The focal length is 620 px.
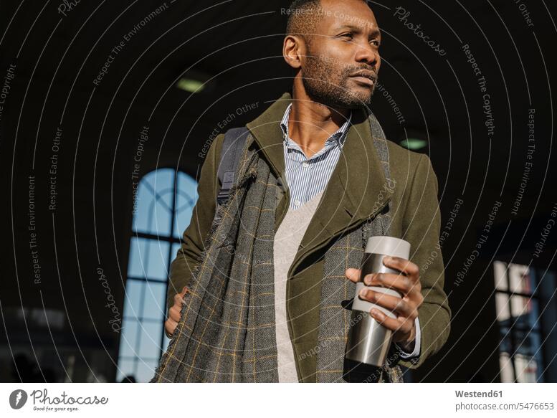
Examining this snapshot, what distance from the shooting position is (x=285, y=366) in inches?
38.7

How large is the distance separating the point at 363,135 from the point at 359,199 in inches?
5.4

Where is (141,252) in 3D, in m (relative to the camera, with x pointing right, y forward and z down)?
(-0.88, 3.96, 0.28)

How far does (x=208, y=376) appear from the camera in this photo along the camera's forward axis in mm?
1036

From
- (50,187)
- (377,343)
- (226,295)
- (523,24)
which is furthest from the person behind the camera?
(50,187)

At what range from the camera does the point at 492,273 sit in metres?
5.33

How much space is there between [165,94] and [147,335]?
1.29 meters

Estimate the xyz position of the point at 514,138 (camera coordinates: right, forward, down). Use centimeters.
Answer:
(114, 297, -34)

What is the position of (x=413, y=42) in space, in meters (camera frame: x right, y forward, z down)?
(0.52, 2.39, -0.64)

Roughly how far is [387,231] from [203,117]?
7.53 ft

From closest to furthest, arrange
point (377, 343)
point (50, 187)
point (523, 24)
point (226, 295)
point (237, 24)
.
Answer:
point (377, 343), point (226, 295), point (237, 24), point (523, 24), point (50, 187)

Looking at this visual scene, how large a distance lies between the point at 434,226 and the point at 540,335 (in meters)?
4.58

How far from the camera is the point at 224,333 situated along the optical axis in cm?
102

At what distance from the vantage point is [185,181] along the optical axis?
3286 mm

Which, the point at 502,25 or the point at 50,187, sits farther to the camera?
the point at 50,187

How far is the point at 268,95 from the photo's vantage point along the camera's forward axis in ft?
6.24

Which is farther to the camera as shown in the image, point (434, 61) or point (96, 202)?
point (96, 202)

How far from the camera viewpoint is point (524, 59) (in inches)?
110

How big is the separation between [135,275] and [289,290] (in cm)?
300

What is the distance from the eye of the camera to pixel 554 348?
15.4ft

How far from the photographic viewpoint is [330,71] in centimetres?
110

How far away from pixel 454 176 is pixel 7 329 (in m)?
2.71

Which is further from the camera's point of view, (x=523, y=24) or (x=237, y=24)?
(x=523, y=24)
